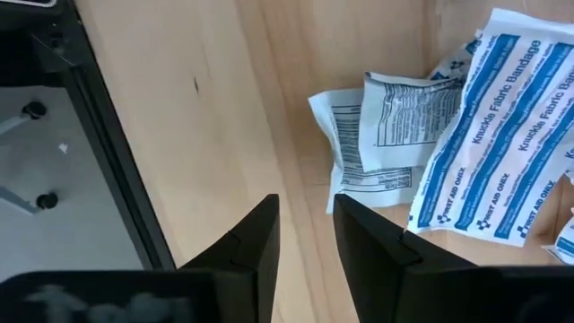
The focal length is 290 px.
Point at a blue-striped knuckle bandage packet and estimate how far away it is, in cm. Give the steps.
Location: (489, 148)
Edge pixels: (467, 235), (556, 23)
Size in the image = sqrt((556 - 467)**2 + (235 - 23)**2) = 230 px
Actual size ~ 8.5 cm
Depth = focal length * actual size / size in the image = 290 * 8.5 / 230 = 10.7 cm
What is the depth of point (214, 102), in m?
0.128
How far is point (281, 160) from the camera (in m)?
0.133
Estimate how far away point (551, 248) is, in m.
0.128
